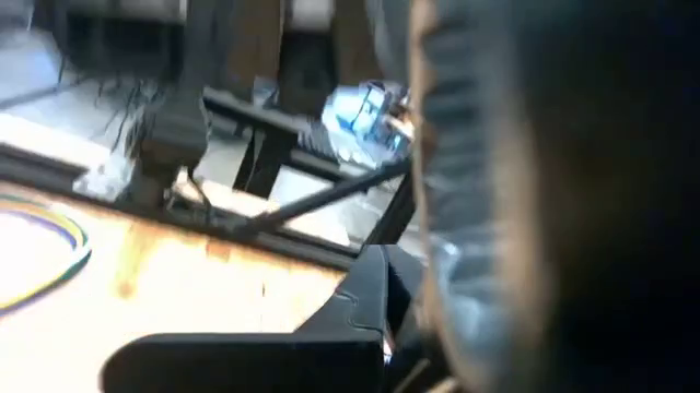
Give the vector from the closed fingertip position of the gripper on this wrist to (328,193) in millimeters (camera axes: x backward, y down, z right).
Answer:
(-437, -29, -47)

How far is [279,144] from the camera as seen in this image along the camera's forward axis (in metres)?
1.044

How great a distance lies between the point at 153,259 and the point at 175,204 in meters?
0.112

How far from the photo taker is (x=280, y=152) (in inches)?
41.53

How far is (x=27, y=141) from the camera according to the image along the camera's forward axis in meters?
0.515

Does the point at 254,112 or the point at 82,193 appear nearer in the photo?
the point at 82,193

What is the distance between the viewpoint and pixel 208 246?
0.505 metres

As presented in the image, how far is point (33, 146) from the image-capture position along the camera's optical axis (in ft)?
1.673

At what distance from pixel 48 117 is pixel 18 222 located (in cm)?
270.0

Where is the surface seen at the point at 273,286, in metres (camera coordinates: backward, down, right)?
(-0.491, 0.120, -0.109)

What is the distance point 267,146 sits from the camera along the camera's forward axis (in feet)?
3.425

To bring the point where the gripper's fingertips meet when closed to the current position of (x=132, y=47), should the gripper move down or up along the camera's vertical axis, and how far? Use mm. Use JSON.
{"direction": "up", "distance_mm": 77}

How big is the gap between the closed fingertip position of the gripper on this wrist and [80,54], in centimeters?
13.6

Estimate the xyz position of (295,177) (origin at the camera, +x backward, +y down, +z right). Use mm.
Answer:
(-1111, -71, -178)

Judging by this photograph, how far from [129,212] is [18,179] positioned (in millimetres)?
126

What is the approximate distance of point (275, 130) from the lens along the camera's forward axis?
102.4 centimetres

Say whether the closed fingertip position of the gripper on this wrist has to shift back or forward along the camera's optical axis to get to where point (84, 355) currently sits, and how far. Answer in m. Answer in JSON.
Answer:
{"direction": "forward", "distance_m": 0.189}

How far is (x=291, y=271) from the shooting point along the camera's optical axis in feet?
1.775

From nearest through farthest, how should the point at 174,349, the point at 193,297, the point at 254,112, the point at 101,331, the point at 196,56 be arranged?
1. the point at 174,349
2. the point at 196,56
3. the point at 101,331
4. the point at 193,297
5. the point at 254,112

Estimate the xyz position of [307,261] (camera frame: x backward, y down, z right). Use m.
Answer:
(-0.579, 0.100, -0.073)

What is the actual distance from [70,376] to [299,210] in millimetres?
332

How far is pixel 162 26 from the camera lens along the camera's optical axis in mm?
130

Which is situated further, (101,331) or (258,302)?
(258,302)

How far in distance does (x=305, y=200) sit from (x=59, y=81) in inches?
139.76

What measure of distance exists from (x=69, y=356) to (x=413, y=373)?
0.345 metres

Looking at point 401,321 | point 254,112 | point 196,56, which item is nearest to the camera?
point 401,321

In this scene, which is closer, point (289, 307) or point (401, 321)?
point (401, 321)
